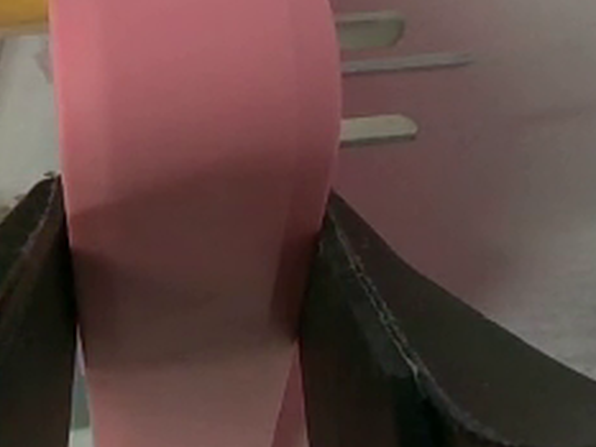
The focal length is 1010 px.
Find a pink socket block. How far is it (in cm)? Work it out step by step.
Pixel: (195, 60)
Edges: (63, 154), (336, 133)
Apparent size = √((336 − 63)² + (154 − 133)²) = 274 px
Real size ≈ 3.0 cm
Depth = focal length × real size ÷ apparent size = 1010 × 3.0 ÷ 274 = 11.1 cm
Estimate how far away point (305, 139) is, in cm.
11.0
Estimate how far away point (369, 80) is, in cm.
18.6
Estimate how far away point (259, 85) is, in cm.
10.7
